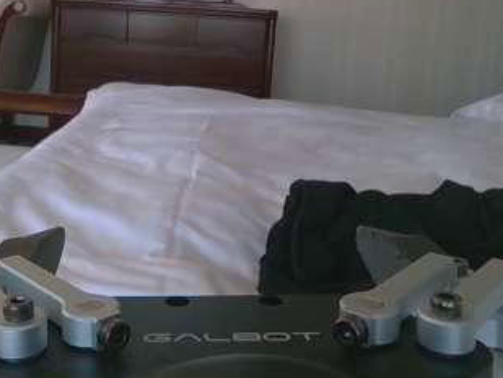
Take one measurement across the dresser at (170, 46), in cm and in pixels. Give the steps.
Physical span ≈ 112.1 cm
Opposite edges: (53, 45), (274, 48)
Apparent span = √((274 − 53)² + (48 − 45)²) = 221 px
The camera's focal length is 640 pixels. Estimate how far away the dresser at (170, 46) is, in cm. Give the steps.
Distance from the camera = focal length × physical span / apparent span = 640 × 112.1 / 221 = 324.6 cm
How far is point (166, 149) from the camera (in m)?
1.034
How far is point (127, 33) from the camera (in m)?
3.238
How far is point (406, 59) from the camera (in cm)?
361.6
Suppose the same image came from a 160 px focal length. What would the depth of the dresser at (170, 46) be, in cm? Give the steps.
Distance from the camera = focal length × physical span / apparent span = 160 × 112.1 / 221 = 81.2 cm
